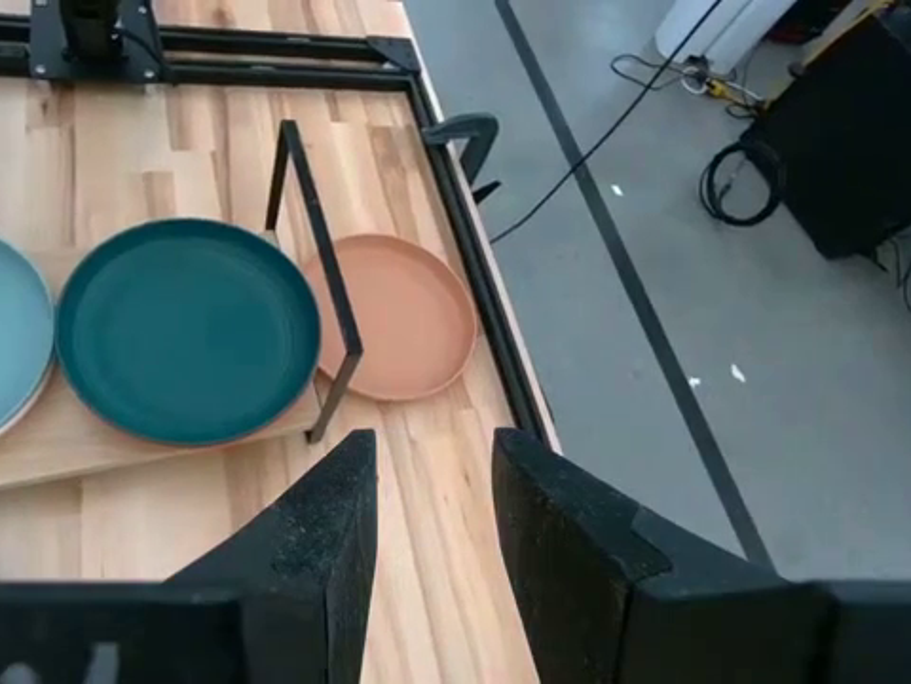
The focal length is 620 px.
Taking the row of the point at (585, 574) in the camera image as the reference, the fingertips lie above it.
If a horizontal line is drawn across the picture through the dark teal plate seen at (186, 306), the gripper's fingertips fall below it.
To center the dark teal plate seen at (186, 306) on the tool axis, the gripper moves 16 centimeters left and 9 centimeters down.
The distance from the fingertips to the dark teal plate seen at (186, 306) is 41 centimeters.
